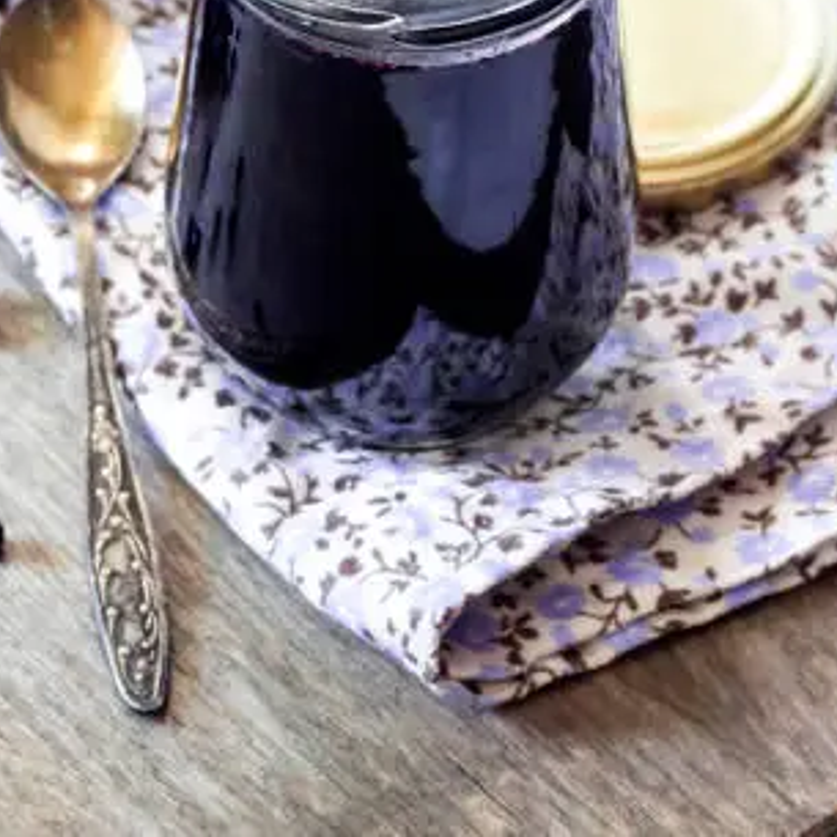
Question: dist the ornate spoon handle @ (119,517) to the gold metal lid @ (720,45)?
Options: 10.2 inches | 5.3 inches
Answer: 5.3 inches

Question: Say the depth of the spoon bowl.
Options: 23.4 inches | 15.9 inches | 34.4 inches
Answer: 23.4 inches

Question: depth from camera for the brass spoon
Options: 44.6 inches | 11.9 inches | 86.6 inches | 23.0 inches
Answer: 23.0 inches

